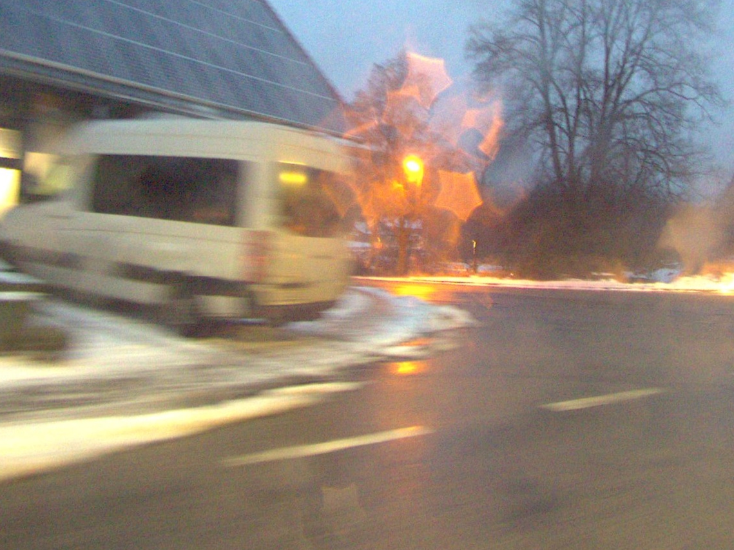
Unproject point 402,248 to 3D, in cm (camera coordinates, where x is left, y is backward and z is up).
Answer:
(-232, -4079, 168)

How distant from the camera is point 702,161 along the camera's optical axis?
38.1 metres

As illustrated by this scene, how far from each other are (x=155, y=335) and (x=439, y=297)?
545 centimetres

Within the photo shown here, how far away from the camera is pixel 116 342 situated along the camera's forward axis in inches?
278

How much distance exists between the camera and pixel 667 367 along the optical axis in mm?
7348

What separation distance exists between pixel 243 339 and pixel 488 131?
1562 inches

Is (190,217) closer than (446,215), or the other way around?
(190,217)

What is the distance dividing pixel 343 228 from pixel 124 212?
110 inches

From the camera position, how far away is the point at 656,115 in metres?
32.8

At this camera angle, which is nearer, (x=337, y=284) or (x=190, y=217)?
(x=190, y=217)

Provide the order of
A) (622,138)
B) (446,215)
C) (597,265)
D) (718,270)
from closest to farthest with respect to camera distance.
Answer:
(718,270), (597,265), (622,138), (446,215)

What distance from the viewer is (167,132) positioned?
7.99 meters

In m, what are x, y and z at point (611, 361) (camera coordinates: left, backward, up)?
(-2.93, -7.59, -1.00)

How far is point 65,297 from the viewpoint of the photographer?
9427 millimetres

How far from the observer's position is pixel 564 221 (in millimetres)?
29215

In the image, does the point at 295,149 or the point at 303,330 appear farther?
the point at 303,330

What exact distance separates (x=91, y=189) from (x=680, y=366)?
7858mm

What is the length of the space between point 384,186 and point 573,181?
11546mm

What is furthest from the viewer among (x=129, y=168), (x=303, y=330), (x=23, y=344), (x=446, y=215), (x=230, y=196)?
(x=446, y=215)

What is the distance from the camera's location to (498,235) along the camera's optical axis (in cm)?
3982

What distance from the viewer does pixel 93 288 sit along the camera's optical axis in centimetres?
867

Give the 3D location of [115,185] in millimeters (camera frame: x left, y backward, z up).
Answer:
(3229, -8224, 1114)

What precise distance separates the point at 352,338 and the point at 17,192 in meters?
5.26
